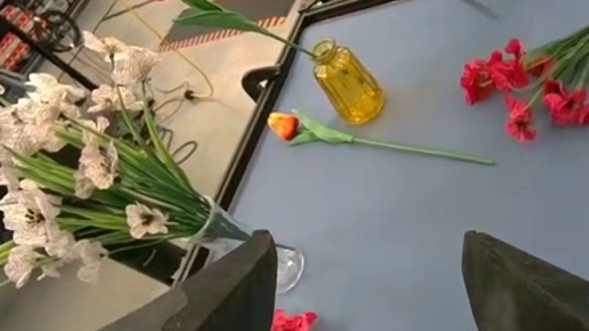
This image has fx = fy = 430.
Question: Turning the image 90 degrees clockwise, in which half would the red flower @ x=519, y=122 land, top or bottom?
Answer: bottom

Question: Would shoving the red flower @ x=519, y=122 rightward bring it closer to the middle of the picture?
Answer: no

